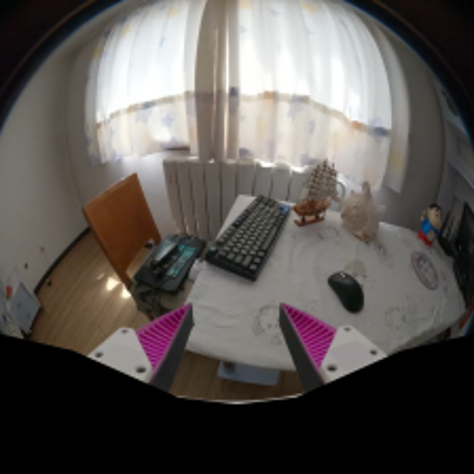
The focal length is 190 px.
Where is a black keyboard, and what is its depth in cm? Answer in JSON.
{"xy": [248, 235], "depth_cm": 49.9}
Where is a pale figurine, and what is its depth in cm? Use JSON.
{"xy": [360, 212], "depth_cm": 55.2}
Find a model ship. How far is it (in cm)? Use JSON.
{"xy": [318, 195], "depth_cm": 55.5}
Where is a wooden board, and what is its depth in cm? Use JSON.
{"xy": [121, 221], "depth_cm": 68.8}
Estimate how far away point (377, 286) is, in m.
0.40
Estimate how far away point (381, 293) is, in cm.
37.9
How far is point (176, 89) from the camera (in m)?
0.68
